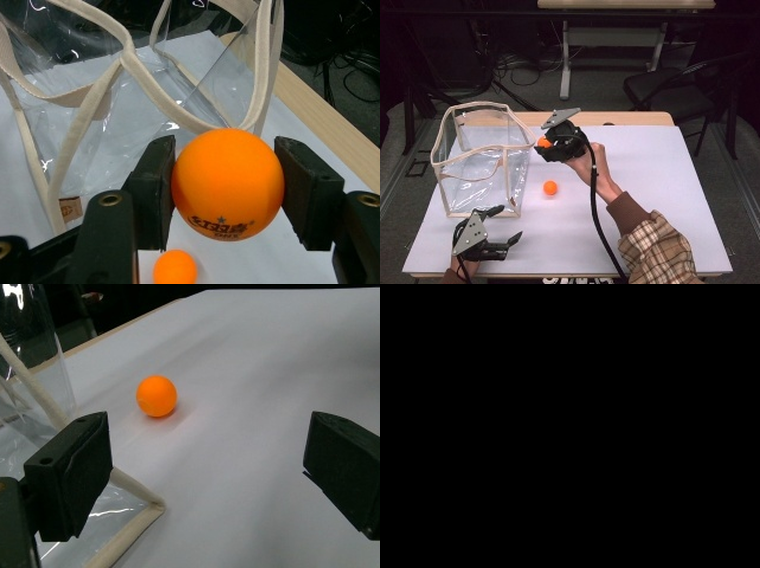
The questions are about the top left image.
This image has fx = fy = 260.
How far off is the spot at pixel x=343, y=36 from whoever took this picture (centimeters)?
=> Approximately 150.8 cm.
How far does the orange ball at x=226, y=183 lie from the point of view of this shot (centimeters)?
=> Approximately 8.0 cm.
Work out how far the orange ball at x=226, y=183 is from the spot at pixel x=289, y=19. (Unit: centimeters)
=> Approximately 168.9 cm.
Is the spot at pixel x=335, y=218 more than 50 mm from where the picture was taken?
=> Yes.
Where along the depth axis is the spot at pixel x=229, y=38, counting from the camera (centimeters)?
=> Approximately 50.7 cm.
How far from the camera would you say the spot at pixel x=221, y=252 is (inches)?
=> Approximately 10.5 in.
